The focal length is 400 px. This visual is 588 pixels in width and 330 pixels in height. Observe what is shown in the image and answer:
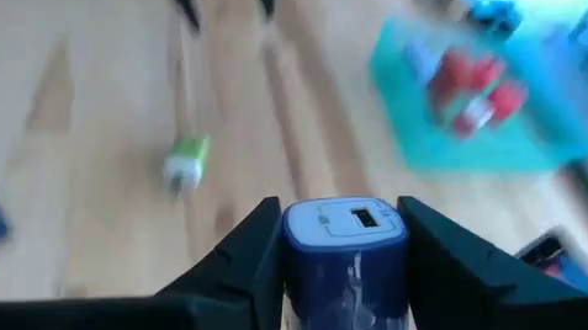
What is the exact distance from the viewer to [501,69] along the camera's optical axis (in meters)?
0.562

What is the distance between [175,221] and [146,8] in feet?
0.811

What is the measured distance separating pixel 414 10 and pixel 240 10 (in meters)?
0.305

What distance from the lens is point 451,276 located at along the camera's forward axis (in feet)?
0.235

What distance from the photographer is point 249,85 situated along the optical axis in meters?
0.421

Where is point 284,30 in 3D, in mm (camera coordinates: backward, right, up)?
(-488, -12, 167)

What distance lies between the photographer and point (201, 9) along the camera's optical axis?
0.456 m

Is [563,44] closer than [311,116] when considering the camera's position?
No

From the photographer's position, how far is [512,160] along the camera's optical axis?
49.1 cm

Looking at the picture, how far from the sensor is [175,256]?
30.5cm

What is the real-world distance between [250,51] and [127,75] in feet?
0.452

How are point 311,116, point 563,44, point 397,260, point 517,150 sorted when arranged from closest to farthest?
point 397,260 < point 311,116 < point 517,150 < point 563,44

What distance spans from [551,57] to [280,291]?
2.728 feet

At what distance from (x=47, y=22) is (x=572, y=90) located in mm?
788

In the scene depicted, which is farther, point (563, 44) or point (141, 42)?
point (563, 44)

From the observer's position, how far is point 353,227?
0.089 m

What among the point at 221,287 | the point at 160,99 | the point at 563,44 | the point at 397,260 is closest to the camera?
the point at 221,287

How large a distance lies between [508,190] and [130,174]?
16.55 inches

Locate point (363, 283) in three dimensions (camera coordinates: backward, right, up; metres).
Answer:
(-0.085, 0.015, -0.025)

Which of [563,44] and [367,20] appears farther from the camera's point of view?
[563,44]

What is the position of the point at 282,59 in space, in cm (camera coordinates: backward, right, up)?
(-45.9, -1.2, 12.2)

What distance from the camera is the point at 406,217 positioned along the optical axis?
93mm

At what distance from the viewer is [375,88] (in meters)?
0.491
